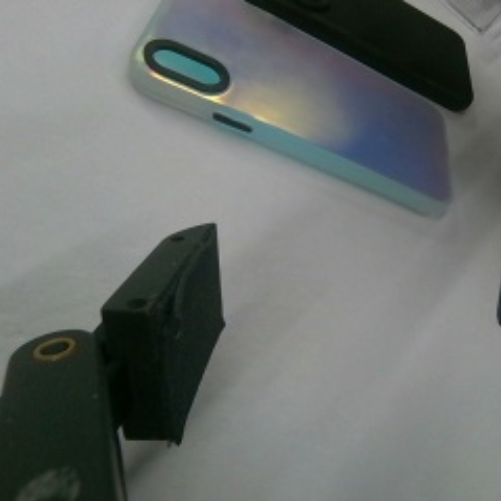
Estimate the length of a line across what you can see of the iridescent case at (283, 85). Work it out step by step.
Physical size ≈ 14.6 cm
Edges: (147, 27), (448, 156)
Apparent size = √((448 − 147)² + (156 − 27)²) = 327 px
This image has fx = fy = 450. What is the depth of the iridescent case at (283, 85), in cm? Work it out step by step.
Depth = focal length × physical size ÷ apparent size = 450 × 14.6 ÷ 327 = 20.1 cm
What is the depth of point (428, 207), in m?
0.207
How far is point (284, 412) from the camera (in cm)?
13.6
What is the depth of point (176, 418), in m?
0.073
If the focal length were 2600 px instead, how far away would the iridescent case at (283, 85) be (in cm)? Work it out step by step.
Depth = focal length × physical size ÷ apparent size = 2600 × 14.6 ÷ 327 = 116.1 cm
